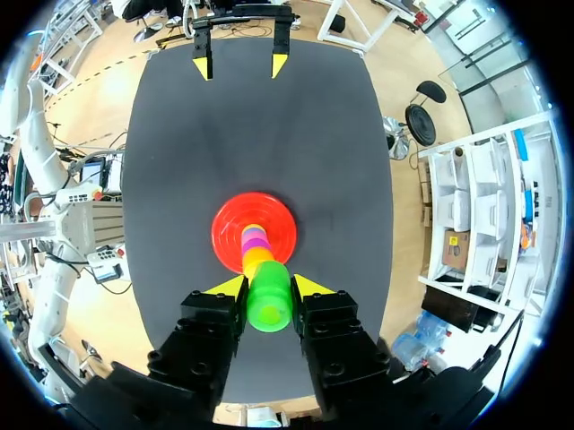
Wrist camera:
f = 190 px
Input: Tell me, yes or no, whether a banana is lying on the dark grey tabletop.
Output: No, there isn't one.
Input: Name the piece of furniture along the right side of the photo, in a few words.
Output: White shelving unit with bins
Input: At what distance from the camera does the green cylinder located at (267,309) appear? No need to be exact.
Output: around 92mm
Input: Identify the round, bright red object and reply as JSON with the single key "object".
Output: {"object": "plate"}
